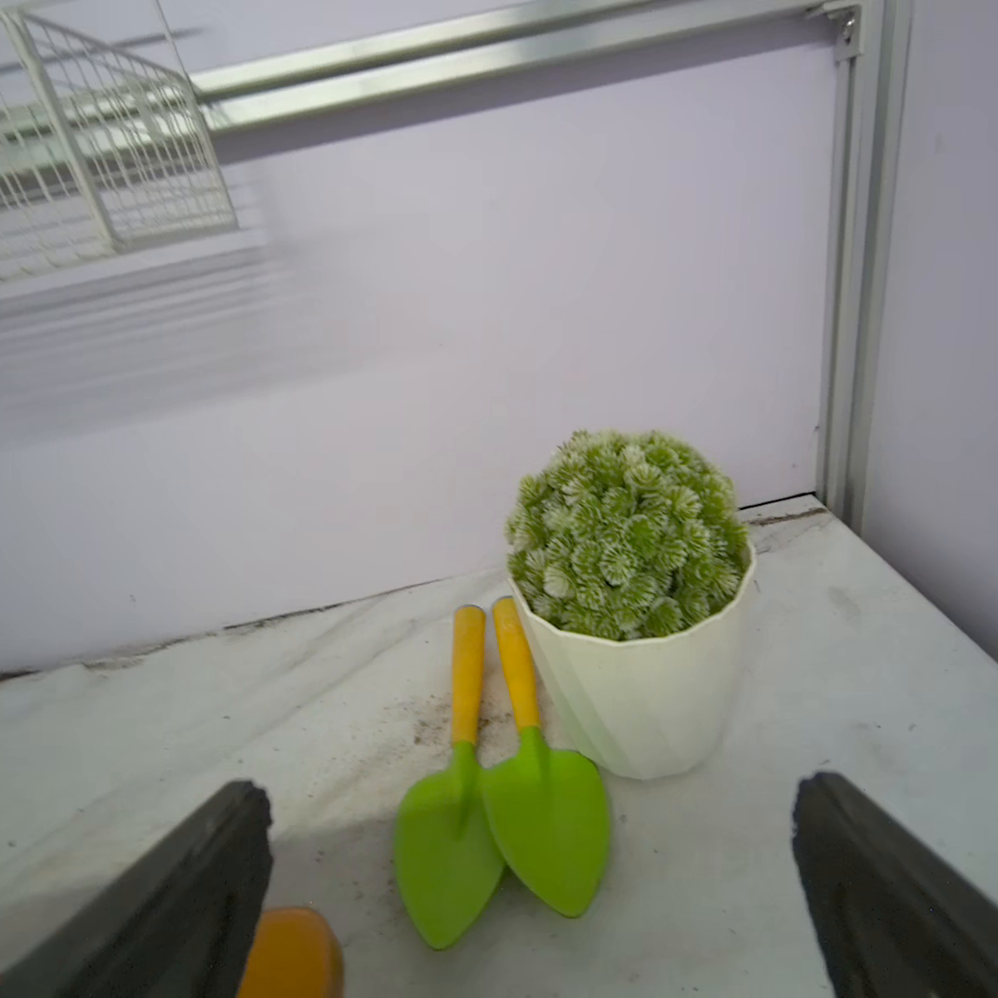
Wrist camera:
[request] Would the potted plant make it through a 60 mm-wide passage?
1) Yes
2) No
[reply] 2)
[request] How long would the potted plant be if I held it up to a ruler?
1) 63 mm
2) 186 mm
3) 109 mm
4) 320 mm
[reply] 2)
[request] Estimate the real-world distance between the white plant pot at (644,698) and the potted plant at (632,559).
1) 102 mm
2) 66 mm
[reply] 2)
[request] What distance is the white plant pot from the camera at?
1) 281 mm
2) 597 mm
[reply] 1)
